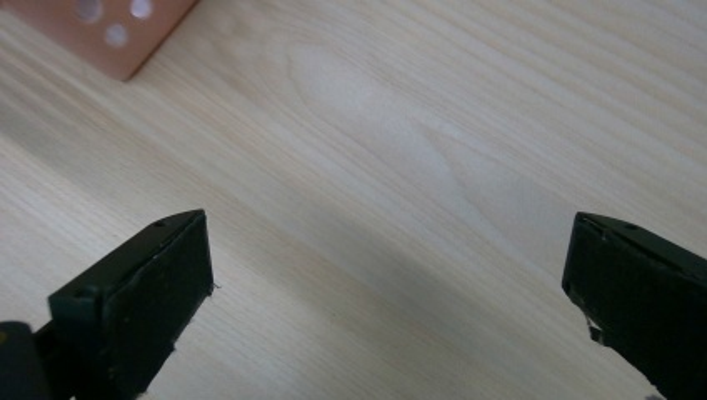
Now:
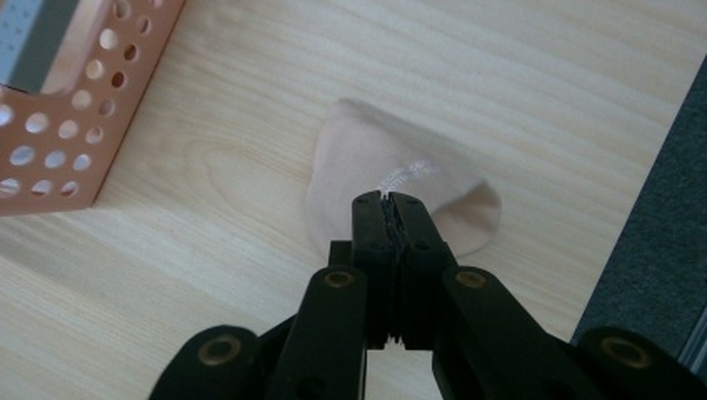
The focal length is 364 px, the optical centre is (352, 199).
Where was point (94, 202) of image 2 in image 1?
[132, 77]
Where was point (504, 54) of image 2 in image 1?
out of view
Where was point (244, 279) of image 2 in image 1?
[309, 200]
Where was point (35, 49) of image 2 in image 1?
out of view
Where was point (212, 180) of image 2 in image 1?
[291, 76]
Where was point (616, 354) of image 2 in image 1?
on the gripper
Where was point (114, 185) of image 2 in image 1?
[163, 62]
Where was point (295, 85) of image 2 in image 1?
out of view
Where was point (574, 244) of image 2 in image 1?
out of view
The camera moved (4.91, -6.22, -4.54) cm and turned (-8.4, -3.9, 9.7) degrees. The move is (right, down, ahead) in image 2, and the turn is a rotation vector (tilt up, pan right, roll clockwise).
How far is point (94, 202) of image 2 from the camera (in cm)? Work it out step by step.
In image 1: (132, 77)
Lens distortion: small
Corrected for the turn = (132, 77) rotated by (8.4, 3.9, -9.7) degrees = (132, 59)
Parallax in y = 59 − 202 = -143 px
Pixels from centre = 59 − 199 = -140 px
Depth = (focal length × move down − pixels from centre × move ahead) ÷ parallax = (364 × (-6.22) − (-140) × (-4.54)) ÷ (-143) = (-2264.08 − 635.6) ÷ (-143) = -2899.68 ÷ (-143) = 20.3 cm
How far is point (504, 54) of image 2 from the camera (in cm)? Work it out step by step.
In image 1: out of view, so can't triangulate
Estimated depth ≈ 18.5 cm
